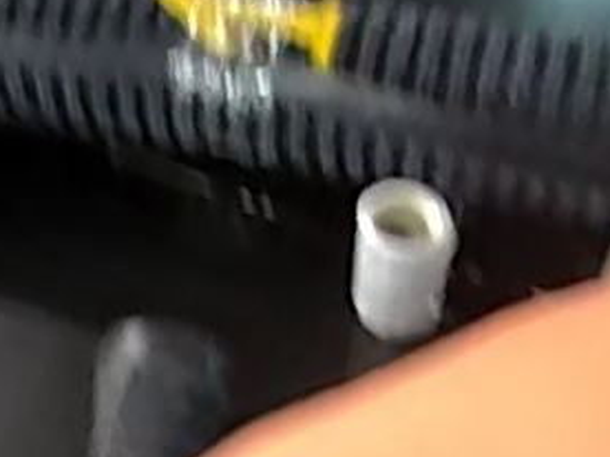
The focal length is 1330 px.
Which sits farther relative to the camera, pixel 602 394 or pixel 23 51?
pixel 23 51

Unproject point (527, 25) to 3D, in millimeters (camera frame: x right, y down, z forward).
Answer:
(160, -147, 975)

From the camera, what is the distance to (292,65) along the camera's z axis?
701mm

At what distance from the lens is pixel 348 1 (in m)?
0.712

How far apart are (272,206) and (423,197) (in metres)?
0.108

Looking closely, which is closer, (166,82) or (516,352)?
(516,352)

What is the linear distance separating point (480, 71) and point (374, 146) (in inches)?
2.65

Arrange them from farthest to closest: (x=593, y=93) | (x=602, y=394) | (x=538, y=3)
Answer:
(x=538, y=3)
(x=593, y=93)
(x=602, y=394)

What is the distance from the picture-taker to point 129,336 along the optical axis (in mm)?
618

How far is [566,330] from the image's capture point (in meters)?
0.445

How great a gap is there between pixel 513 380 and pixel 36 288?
34.7 cm

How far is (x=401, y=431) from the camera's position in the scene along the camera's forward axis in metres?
0.450

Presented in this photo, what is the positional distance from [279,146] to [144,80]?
81 mm

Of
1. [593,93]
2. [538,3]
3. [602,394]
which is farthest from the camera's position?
[538,3]

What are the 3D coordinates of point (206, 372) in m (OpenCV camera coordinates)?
(-0.045, 0.066, 0.607)

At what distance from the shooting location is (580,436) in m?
0.429

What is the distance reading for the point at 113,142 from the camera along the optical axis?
2.456 feet

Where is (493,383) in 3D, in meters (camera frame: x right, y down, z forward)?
(0.062, 0.051, 0.445)

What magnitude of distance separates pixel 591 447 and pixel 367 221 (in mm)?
238

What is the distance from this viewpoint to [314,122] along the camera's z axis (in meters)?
0.693

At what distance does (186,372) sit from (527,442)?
0.212m

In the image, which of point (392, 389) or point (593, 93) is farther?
point (593, 93)

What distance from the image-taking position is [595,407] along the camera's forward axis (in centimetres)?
42.9
